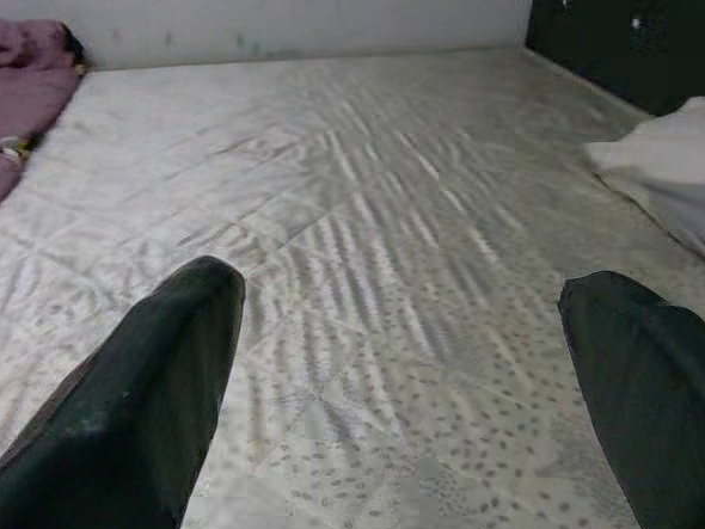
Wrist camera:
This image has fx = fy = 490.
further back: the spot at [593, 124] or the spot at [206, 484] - the spot at [593, 124]
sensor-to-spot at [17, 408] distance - 49.0 centimeters
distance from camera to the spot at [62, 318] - 58.7 centimeters
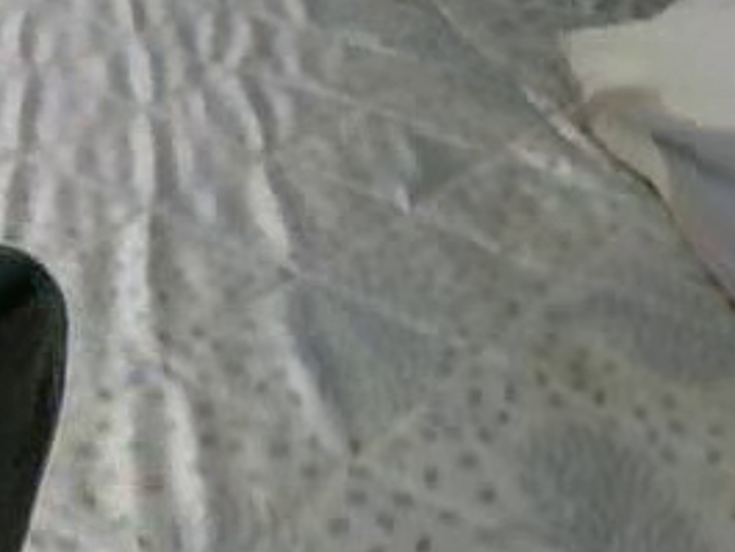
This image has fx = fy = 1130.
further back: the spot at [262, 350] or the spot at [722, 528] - the spot at [262, 350]
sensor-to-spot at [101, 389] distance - 48.5 centimeters
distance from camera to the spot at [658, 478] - 47.0 centimeters
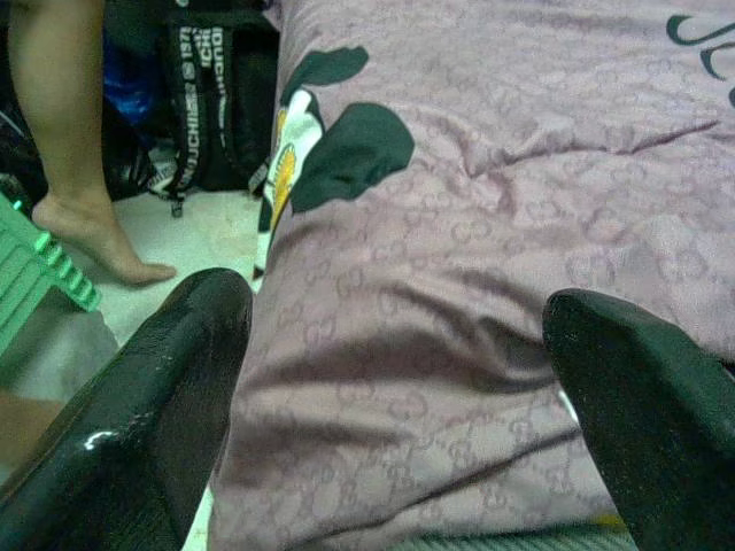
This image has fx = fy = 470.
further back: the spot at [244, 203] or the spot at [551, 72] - the spot at [244, 203]
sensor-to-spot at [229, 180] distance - 106.7 centimeters
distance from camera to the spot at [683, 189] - 22.3 centimeters
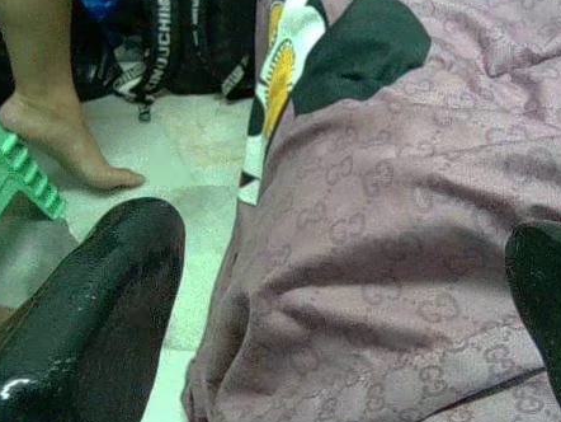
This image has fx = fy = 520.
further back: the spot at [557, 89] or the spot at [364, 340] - the spot at [557, 89]
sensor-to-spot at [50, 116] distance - 84.3 centimeters
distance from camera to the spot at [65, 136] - 86.0 centimeters
